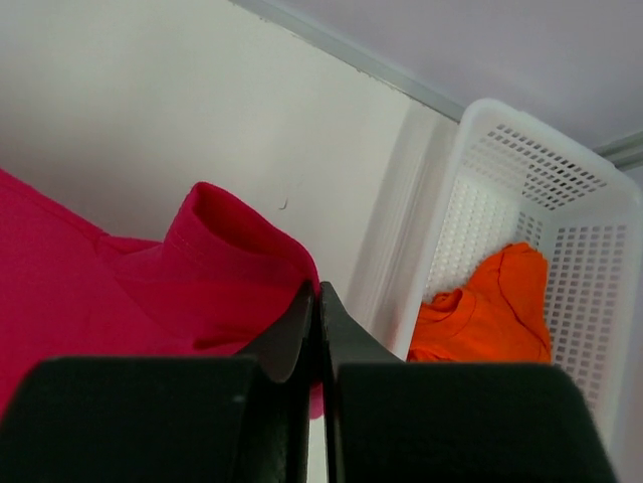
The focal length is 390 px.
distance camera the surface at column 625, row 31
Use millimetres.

The camera is 366 millimetres from the surface at column 625, row 31.

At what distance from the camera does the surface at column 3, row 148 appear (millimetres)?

About 372 millimetres.

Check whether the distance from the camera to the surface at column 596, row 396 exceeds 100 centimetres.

No.

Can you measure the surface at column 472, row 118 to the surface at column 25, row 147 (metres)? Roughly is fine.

Somewhere around 0.44 metres.

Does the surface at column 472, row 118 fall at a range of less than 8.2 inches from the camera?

No.

